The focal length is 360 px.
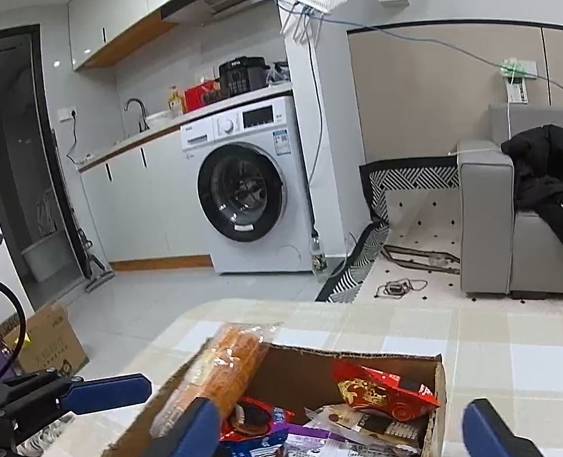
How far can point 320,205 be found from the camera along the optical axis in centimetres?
176.7

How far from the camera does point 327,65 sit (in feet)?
5.32

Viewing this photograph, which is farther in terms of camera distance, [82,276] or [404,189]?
[82,276]

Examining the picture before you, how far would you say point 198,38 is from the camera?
224.6cm

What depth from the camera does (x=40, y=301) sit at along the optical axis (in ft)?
8.52

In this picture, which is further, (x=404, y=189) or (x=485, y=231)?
(x=404, y=189)

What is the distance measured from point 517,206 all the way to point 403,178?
920mm

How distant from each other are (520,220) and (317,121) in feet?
3.21

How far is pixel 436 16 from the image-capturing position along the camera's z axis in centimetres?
161.9

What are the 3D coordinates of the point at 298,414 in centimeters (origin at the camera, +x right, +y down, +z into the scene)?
(1.2, 16.6, 28.7)

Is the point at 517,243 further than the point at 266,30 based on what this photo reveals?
No

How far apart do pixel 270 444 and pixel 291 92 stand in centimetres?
166.8

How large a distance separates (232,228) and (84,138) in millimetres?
1752

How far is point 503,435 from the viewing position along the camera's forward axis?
7.4cm

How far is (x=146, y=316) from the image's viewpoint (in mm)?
1850

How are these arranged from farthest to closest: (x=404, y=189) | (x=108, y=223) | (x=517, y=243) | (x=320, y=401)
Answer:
(x=108, y=223) → (x=404, y=189) → (x=517, y=243) → (x=320, y=401)

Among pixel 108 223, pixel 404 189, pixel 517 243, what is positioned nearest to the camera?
pixel 517 243

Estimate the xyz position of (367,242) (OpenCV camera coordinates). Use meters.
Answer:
(0.496, 0.077, 2.016)

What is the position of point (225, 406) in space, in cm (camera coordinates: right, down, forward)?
(-4.4, 12.4, 22.9)

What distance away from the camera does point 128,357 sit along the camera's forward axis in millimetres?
1492

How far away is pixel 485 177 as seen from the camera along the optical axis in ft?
3.66

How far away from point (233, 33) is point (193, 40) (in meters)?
0.34

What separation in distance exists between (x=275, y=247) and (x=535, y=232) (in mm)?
1293
